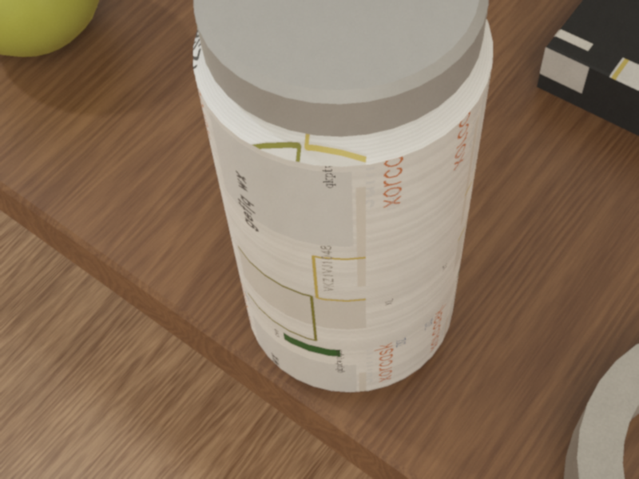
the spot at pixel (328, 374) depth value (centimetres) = 31.3
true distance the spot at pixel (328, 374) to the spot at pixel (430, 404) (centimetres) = 3.8
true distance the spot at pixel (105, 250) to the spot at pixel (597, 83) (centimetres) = 19.6
